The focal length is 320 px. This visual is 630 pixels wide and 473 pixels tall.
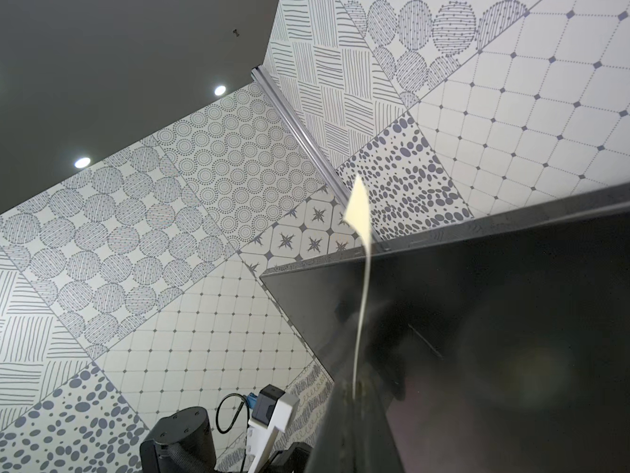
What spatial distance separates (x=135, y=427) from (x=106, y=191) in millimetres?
503

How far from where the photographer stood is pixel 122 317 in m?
0.787

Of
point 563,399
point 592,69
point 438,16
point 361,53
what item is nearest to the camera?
point 563,399

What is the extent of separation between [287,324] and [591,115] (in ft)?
2.523

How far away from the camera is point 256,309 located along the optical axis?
86.8 centimetres

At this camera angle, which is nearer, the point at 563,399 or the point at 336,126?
the point at 563,399

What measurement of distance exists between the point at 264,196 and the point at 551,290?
32.54 inches

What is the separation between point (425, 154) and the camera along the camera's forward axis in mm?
581

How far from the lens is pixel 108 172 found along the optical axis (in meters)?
0.796

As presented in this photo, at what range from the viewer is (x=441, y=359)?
20.4cm

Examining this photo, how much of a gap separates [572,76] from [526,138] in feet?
0.311

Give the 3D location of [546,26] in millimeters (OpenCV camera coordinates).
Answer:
(254, -215, 307)

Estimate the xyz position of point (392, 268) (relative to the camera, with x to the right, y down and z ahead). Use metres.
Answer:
(0.048, 0.018, 0.187)

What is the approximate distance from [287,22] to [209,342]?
0.727m

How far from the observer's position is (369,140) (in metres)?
0.707

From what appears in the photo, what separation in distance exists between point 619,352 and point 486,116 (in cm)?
41.0

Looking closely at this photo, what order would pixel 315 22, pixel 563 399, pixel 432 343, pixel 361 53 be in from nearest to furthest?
pixel 563 399 < pixel 432 343 < pixel 361 53 < pixel 315 22

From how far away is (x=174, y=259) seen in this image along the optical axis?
0.823 m

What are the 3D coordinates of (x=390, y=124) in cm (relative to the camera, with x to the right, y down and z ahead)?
(15.5, -21.2, 61.1)

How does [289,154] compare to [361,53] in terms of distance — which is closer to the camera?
[361,53]

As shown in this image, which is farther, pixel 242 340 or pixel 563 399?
pixel 242 340

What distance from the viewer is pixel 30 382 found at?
2.427 ft

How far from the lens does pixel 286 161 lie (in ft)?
3.040
